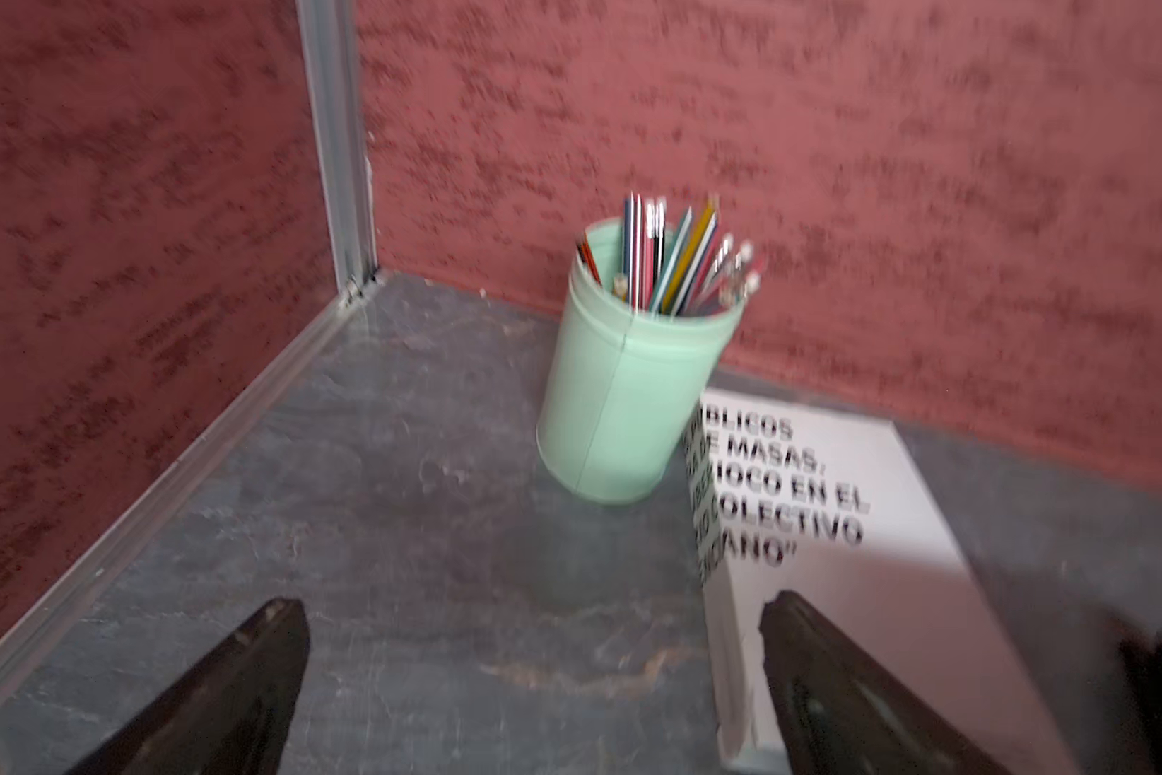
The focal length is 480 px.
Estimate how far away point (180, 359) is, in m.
0.353
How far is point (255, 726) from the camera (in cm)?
8.2
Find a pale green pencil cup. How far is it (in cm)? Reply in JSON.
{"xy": [633, 363], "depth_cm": 26.5}
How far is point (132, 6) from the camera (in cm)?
26.2
